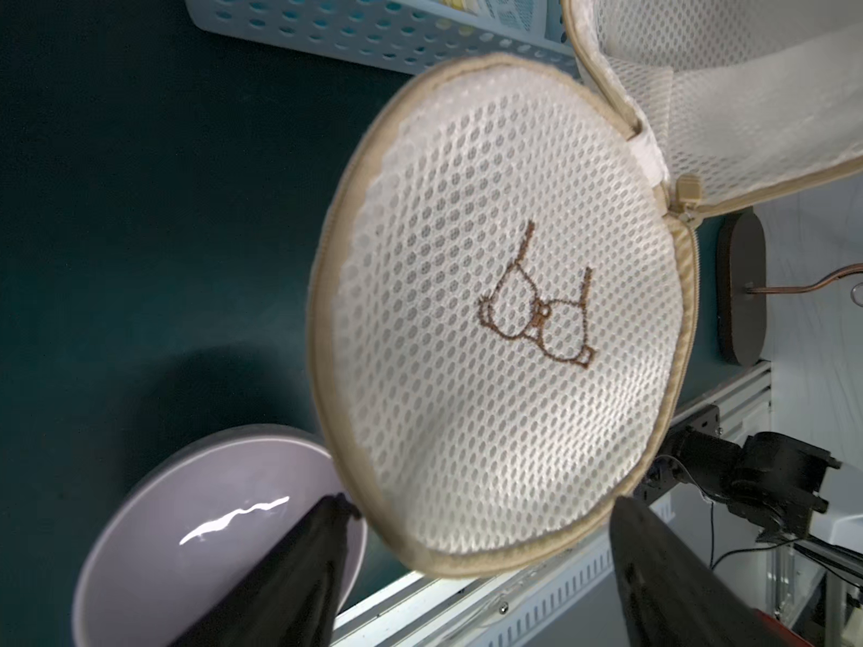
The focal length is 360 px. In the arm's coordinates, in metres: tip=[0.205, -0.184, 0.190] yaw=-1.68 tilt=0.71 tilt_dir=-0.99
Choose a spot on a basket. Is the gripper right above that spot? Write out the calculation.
Basket: pixel (401, 36)
Where the gripper would land: (452, 493)
Offset right in the image ~ 0.034 m (measured parallel to the ground, though from here the point appears left of the landing spot)
Offset up in the image ~ 0.198 m
Image right, in the arm's axes = (cos(yaw), sin(yaw)) = (cos(-1.68), sin(-1.68)) = (-0.109, -0.994)
Image up, in the arm's axes = (-sin(yaw), cos(yaw)) = (0.994, -0.109)
Move = offset right * image right + offset up * image up = 0.034 * (-0.109, -0.994) + 0.198 * (0.994, -0.109) = (0.193, -0.055) m
Target = tip + move = (0.205, -0.184) + (0.193, -0.055) = (0.398, -0.239) m
Distance to move = sqrt(0.193**2 + (-0.055)**2) = 0.201 m
Lined up (within 0.02 m)? 0.201 >= 0.02, so no
